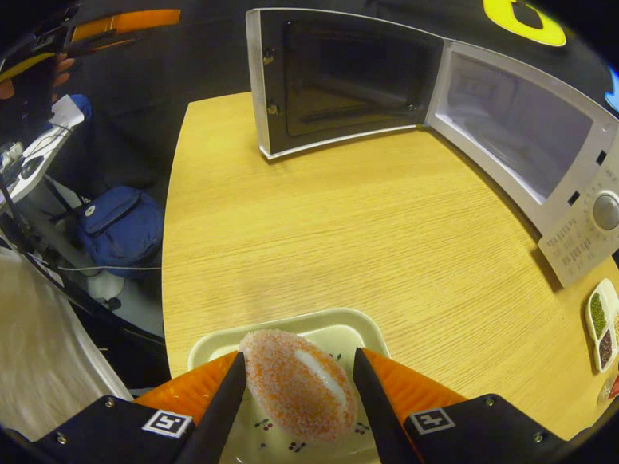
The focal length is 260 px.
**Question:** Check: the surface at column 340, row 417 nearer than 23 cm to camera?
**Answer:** Yes.

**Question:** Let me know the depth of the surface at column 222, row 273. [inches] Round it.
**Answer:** Close to 9 in.

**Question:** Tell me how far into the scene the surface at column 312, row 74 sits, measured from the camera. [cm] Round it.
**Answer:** It's roughly 26 cm from the lens.

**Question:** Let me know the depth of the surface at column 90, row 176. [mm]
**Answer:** Somewhere near 823 mm.

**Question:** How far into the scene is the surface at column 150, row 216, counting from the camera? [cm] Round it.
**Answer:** 72 cm from the camera.

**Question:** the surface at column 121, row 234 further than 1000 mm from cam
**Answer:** No.

